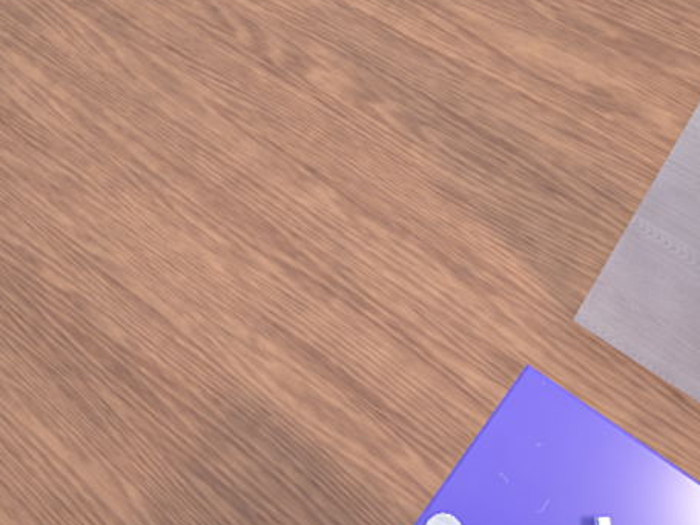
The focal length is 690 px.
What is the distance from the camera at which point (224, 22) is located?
1466 millimetres

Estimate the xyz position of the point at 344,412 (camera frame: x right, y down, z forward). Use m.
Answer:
(-0.009, 0.250, 1.159)

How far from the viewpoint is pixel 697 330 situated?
86.6 centimetres

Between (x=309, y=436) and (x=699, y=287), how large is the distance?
65.2 centimetres

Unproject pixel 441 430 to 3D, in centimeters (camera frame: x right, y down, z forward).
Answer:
(14.8, 27.3, 112.5)

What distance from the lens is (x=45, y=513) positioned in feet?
3.876

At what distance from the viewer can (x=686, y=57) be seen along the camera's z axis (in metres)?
1.274

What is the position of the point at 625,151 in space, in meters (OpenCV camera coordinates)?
(0.491, -0.198, 1.233)

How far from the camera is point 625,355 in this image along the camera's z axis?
1118 millimetres

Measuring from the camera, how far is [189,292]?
127.4cm

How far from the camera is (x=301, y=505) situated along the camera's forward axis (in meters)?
1.120

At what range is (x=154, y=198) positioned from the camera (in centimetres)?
135.1

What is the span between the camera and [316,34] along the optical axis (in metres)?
1.419
